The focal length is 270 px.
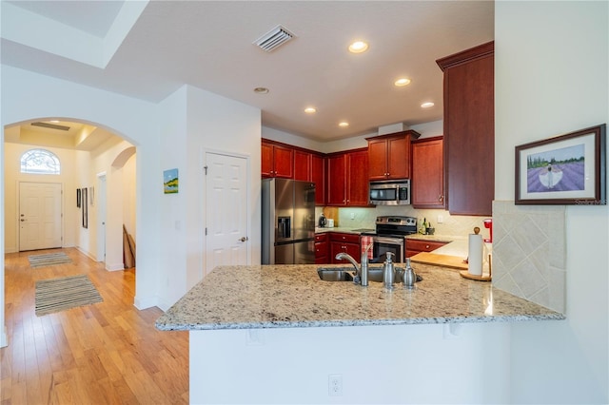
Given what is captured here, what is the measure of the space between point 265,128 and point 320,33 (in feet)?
8.71

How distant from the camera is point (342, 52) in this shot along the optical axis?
7.47 ft

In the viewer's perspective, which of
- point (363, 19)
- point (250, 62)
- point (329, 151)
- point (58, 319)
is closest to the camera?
point (363, 19)

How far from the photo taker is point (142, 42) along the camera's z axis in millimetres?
2145

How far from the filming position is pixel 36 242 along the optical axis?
7539 mm

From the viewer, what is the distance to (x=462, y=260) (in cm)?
209

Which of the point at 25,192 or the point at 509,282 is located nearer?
the point at 509,282

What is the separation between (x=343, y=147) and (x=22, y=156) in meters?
8.44

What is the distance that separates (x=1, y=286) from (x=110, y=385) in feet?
5.22

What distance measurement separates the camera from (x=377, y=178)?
453 cm

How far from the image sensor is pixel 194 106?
301 centimetres

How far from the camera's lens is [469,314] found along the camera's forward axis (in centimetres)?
116

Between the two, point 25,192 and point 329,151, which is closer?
point 329,151

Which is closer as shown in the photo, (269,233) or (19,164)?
(269,233)

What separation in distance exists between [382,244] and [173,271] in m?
2.96

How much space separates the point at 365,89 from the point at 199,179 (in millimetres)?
2129

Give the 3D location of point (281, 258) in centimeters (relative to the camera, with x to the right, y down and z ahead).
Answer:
(-32, 78, 378)

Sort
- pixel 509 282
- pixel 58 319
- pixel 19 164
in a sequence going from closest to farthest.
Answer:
pixel 509 282 < pixel 58 319 < pixel 19 164

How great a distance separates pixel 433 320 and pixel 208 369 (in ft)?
3.71

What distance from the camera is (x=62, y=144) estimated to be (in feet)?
22.5

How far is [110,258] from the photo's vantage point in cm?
550

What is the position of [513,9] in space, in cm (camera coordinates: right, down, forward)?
(107, -99, 138)

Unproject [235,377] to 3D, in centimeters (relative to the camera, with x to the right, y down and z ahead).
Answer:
(-36, 90, 140)
